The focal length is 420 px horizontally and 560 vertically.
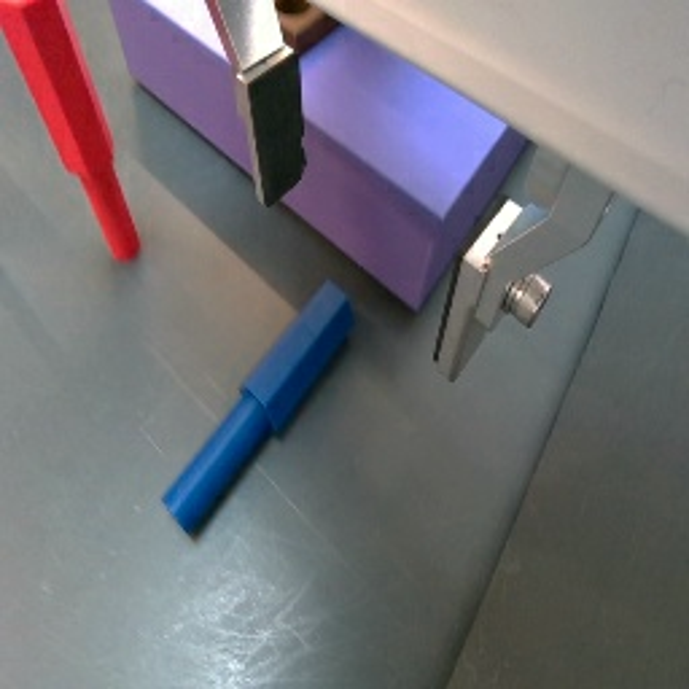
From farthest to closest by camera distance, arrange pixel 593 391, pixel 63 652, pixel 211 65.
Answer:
1. pixel 211 65
2. pixel 593 391
3. pixel 63 652

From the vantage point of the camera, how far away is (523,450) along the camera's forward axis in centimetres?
19.0

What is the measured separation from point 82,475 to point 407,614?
0.455 ft

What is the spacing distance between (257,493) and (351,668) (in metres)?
0.06

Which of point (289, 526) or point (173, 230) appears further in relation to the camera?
point (173, 230)

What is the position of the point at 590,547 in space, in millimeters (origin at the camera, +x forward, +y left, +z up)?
(143, -87, -53)

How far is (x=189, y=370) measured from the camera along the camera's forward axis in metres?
0.20

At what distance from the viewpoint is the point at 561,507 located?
15.9 cm

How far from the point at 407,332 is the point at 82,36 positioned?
0.29 metres

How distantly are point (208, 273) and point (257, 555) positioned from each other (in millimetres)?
112

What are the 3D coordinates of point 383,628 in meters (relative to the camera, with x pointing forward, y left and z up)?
(0.157, -0.018, -0.080)

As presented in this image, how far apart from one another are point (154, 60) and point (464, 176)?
0.640 feet

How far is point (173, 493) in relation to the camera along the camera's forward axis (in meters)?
0.16

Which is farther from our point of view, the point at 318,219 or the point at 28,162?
the point at 28,162

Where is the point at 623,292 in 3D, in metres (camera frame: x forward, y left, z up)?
(0.213, -0.146, 0.020)

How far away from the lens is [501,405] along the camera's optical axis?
198 mm

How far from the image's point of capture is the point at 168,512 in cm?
16.9

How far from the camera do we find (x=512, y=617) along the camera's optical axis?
144mm

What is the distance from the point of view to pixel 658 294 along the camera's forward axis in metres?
0.20

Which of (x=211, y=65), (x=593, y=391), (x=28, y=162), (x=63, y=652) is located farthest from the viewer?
(x=28, y=162)

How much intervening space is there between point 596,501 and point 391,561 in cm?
7.8

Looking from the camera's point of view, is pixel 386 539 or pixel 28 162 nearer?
pixel 386 539

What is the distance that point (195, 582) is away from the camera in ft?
0.52
